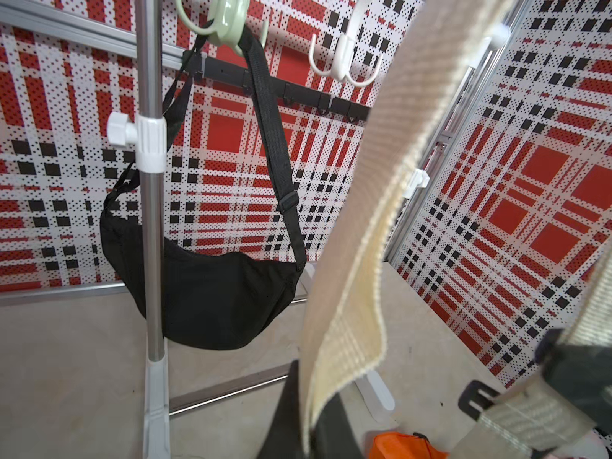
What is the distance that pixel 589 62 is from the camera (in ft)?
1.85

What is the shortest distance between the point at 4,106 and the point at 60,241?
240mm

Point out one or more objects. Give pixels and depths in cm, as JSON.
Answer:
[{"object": "black sling bag", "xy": [211, 294], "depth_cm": 41.5}]

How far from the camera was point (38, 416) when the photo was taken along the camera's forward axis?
1.215 ft

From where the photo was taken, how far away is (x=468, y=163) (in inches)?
31.04

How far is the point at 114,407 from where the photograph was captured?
403 millimetres

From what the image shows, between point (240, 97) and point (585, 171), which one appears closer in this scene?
point (240, 97)

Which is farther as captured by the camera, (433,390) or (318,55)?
(433,390)

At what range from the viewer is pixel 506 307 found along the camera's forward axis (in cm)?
71.2

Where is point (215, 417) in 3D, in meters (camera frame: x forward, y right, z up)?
(0.429, -0.149, -0.290)

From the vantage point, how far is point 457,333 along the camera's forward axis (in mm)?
830

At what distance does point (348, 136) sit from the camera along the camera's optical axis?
2.215ft

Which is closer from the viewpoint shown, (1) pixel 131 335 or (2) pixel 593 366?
(2) pixel 593 366

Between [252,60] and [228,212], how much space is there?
44.9 centimetres

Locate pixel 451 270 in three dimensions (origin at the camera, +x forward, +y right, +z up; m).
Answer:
(0.845, 0.477, -0.124)

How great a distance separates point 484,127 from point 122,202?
950mm

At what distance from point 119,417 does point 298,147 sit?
57.7 cm

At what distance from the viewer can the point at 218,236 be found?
683mm
